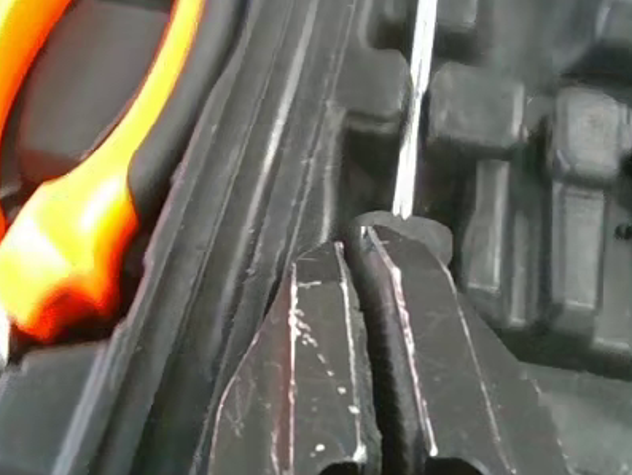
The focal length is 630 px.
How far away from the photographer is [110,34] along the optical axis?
127 millimetres

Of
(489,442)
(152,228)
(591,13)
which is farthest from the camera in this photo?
(591,13)

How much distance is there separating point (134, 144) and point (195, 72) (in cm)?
1.9

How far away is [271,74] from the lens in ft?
0.38

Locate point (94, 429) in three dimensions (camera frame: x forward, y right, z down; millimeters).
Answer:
(80, -28, 25)

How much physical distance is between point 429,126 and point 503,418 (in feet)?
0.21

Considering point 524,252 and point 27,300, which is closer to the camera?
point 27,300

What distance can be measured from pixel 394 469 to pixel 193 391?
0.03m

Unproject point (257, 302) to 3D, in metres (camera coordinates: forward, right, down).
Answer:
(0.090, -0.008, 0.009)

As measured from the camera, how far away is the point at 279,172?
10.6cm

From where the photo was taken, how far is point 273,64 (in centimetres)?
11.8

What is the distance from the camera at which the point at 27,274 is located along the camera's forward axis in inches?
3.60

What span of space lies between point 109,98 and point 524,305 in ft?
0.28

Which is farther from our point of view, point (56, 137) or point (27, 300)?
point (56, 137)

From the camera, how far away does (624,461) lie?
10.1 cm

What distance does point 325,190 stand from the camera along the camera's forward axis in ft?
0.35

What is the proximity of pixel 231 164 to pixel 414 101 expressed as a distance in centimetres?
4.2

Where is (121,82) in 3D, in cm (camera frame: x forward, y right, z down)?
(12.0, -3.7, -3.0)

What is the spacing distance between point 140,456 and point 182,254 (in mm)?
29

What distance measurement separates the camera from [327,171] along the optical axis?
0.11 meters

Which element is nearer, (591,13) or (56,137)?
(56,137)

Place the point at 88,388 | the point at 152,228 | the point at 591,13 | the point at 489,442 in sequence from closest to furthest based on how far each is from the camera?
1. the point at 489,442
2. the point at 88,388
3. the point at 152,228
4. the point at 591,13

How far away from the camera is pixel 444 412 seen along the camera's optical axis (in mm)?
65
